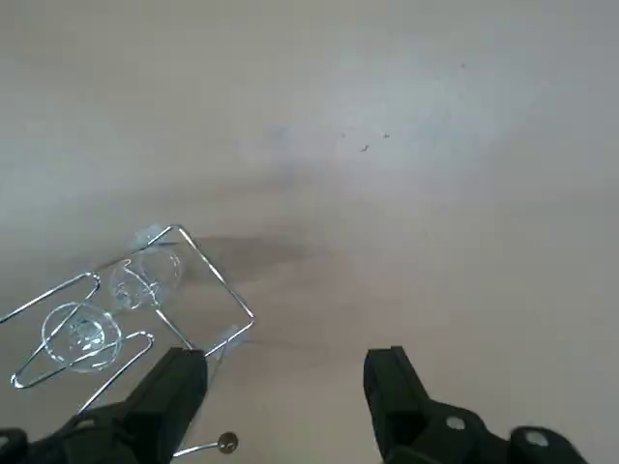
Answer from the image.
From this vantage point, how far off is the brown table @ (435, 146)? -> 53.9 cm.
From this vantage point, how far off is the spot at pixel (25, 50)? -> 50.6 cm.
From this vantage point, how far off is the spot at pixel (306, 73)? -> 51.7 cm.
